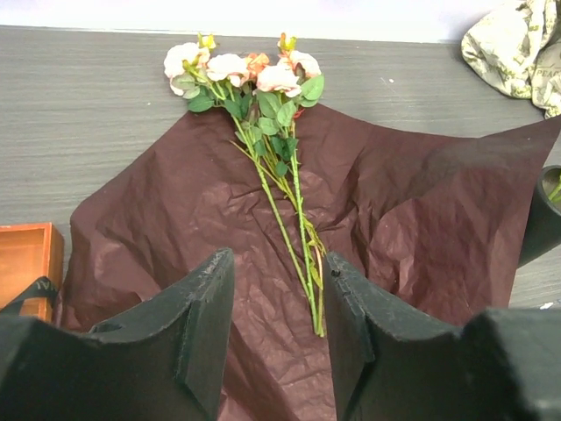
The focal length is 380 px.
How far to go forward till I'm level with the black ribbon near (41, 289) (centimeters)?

about 9.9 cm

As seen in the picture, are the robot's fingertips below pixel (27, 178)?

yes

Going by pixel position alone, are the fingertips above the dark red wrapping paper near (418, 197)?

no

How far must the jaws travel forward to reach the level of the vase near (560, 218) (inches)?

about 5.7 in

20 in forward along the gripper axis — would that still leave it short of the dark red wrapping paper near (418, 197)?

no

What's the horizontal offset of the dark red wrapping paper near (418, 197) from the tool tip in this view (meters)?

right 0.168 m

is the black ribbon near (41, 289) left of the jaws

yes

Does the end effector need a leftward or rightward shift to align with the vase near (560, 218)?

right

